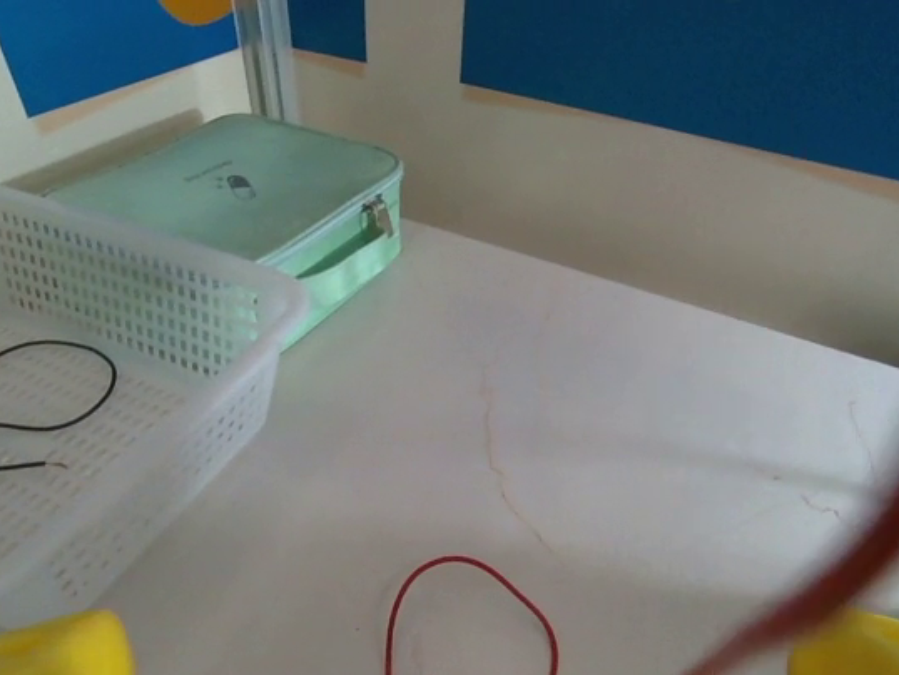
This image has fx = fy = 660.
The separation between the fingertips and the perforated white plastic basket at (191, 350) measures 42.9 centimeters.
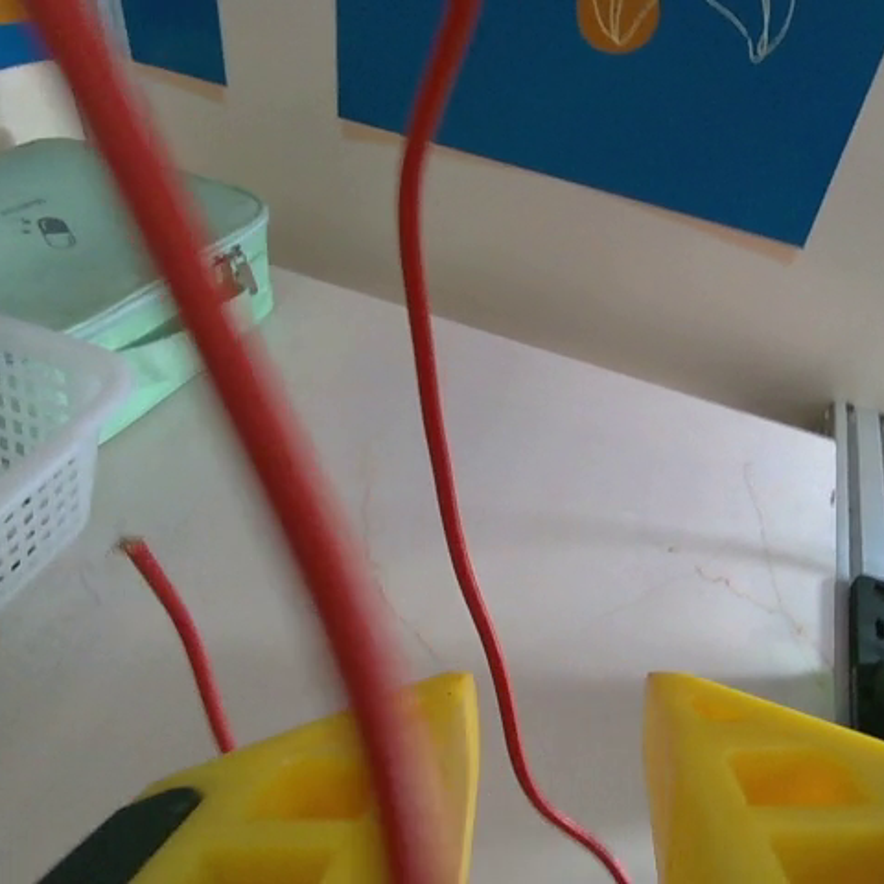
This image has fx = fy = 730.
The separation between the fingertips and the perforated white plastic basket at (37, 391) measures 41.4 centimeters.
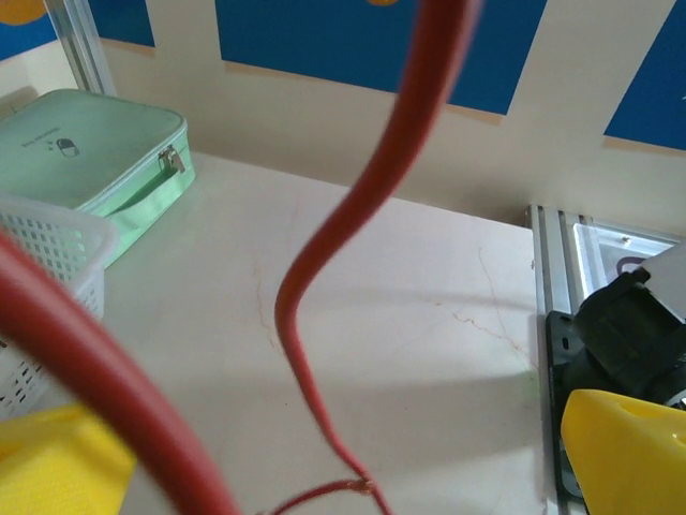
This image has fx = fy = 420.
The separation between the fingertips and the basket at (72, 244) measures 40.2 centimeters.
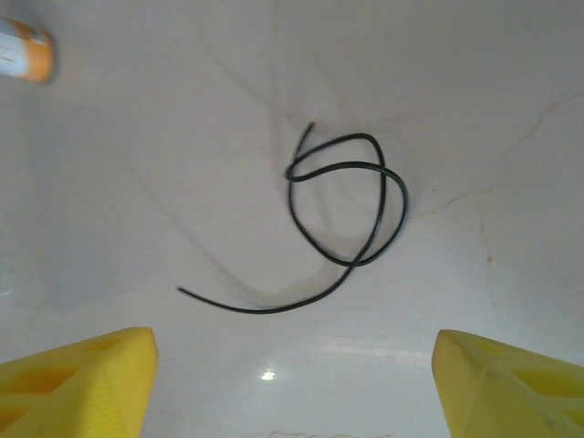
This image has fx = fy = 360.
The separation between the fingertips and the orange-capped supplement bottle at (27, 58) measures 40.0 centimeters.
